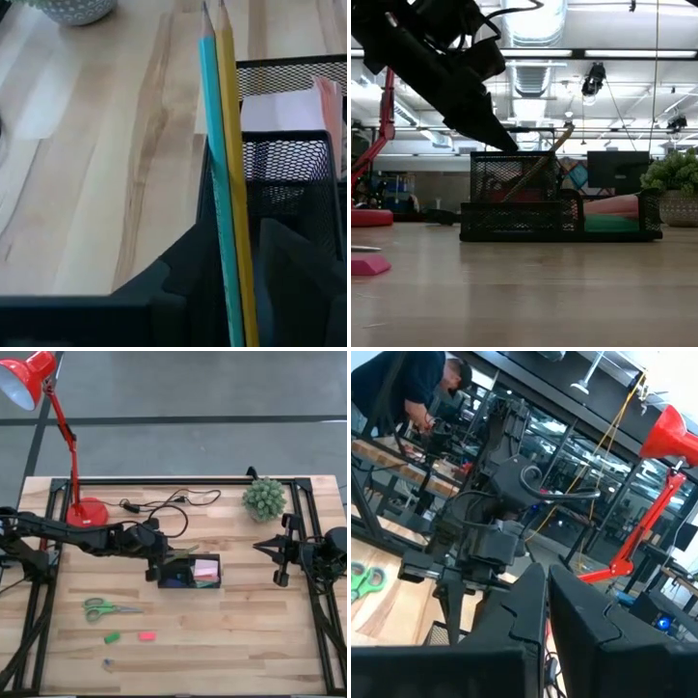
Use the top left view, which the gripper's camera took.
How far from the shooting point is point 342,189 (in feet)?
0.58

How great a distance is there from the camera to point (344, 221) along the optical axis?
0.655ft

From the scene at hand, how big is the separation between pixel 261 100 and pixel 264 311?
157mm

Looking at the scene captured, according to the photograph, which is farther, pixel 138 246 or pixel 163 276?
pixel 138 246

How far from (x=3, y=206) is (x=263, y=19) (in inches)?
12.18

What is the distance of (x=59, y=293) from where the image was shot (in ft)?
0.73

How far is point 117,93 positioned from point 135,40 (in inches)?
3.18

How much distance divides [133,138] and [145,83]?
68 millimetres

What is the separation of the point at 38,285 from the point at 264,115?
8.19 inches

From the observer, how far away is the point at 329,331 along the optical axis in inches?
2.04

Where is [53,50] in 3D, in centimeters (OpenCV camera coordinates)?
(-13.6, -14.1, 37.6)

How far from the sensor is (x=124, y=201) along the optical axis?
0.820 ft

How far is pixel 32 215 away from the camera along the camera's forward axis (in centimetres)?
26.3

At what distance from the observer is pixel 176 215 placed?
234mm

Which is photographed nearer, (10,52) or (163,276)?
(163,276)

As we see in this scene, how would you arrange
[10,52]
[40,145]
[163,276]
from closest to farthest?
[163,276]
[40,145]
[10,52]

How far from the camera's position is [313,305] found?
58 mm

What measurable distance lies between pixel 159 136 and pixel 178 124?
0.02 metres

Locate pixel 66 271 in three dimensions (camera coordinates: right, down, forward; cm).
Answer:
(-7.5, 7.0, 23.1)

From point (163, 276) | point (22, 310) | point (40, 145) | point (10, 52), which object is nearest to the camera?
point (22, 310)

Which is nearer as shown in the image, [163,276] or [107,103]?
[163,276]

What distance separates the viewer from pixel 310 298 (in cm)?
6.0

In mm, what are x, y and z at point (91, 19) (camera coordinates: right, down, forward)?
(-93, -177, 372)
